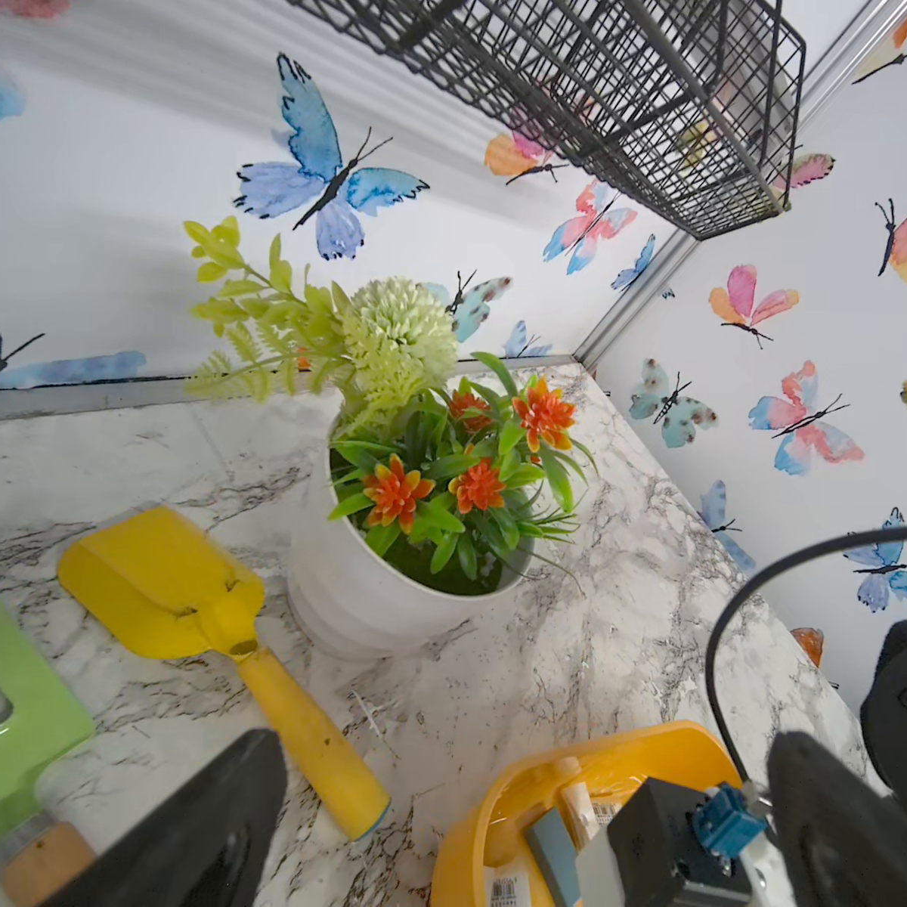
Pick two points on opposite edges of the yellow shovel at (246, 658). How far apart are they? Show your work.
Actual size ≈ 17.3 cm
Opposite edges: (97, 531), (358, 753)
Apparent size = √((358 - 97)² + (753 - 531)²) = 343 px
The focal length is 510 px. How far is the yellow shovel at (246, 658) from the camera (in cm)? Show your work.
Distance from the camera = focal length × actual size / apparent size = 510 × 17.3 / 343 = 25.7 cm
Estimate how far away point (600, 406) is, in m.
0.78
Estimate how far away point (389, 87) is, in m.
0.32
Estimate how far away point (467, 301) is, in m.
0.56
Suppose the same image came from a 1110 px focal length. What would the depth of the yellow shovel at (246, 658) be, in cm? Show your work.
Distance from the camera = focal length × actual size / apparent size = 1110 × 17.3 / 343 = 56.0 cm
